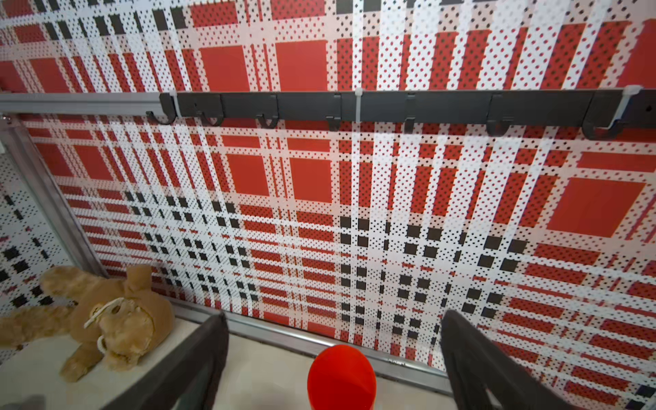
- Which is closer to the camera if you compare point x=484, y=176 and point x=590, y=120?
- Point x=590, y=120.
- what depth is point x=511, y=128 at
- 260 mm.
- Is point x=116, y=352 nearer the camera than point x=478, y=288, or is it the reverse?
- Point x=478, y=288.
- What's the depth to point x=536, y=80?
- 232 mm.
- what depth is point x=537, y=214 at
- 290 mm.
- Now find how far point x=511, y=128 is from point x=536, y=80.
- 47 mm.
